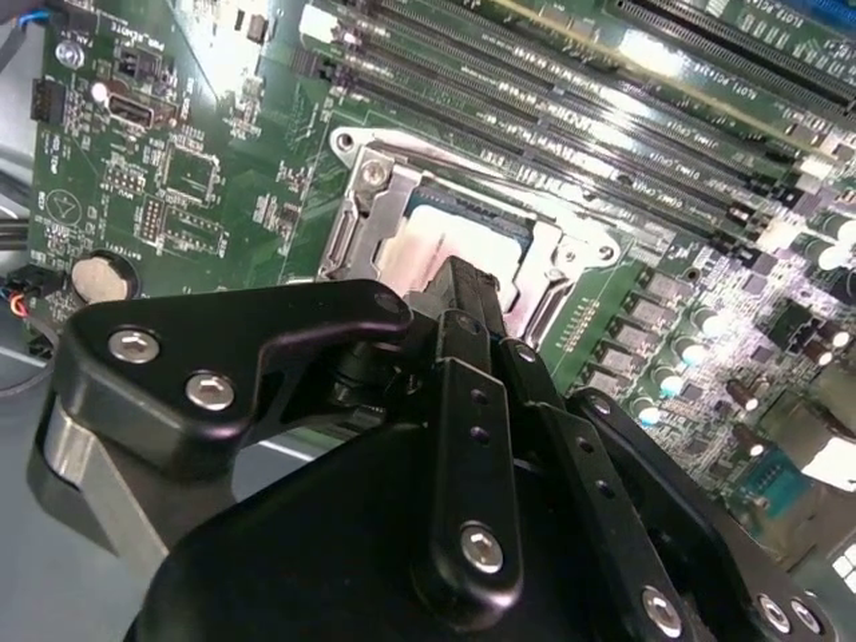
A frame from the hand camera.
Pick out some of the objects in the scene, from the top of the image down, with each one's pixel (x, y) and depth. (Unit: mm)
black memory slot: [816, 80], 152 mm
black memory slot: [837, 113], 156 mm
black memory slot: [472, 134], 168 mm
black memory slot: [654, 137], 165 mm
green motherboard: [697, 157], 166 mm
black memory slot: [716, 203], 171 mm

